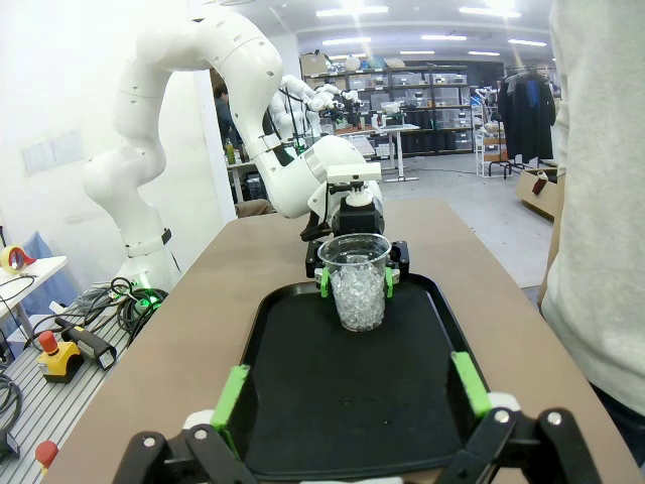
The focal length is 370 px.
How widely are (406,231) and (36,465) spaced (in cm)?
80.8

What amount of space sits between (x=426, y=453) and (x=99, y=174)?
0.763 m

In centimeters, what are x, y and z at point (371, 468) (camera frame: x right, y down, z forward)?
(4.5, 17.4, 26.1)

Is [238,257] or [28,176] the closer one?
[238,257]

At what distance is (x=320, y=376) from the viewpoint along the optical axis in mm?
380

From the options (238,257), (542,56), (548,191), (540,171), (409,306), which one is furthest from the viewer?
(542,56)

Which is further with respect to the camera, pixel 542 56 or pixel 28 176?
pixel 542 56

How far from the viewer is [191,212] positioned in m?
1.923

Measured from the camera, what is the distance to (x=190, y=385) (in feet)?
1.303

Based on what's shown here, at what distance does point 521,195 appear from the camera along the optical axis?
10.856ft

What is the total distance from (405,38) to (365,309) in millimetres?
6312

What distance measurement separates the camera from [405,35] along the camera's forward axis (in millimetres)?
5332

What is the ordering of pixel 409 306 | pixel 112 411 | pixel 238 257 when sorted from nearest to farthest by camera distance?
pixel 112 411 < pixel 409 306 < pixel 238 257

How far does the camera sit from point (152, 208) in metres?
0.836

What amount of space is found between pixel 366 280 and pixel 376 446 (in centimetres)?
19.3

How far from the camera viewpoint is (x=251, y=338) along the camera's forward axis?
45.5 centimetres

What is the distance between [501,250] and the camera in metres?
2.544

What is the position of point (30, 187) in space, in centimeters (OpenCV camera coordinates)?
(-194.2, -45.5, 194.7)

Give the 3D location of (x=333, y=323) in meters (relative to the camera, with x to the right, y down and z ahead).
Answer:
(0.023, 0.090, 0.471)

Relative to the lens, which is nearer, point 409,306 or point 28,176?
point 409,306

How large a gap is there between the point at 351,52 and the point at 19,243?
5539mm

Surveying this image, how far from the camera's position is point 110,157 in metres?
0.695

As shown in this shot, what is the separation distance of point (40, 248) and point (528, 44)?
7.509 meters
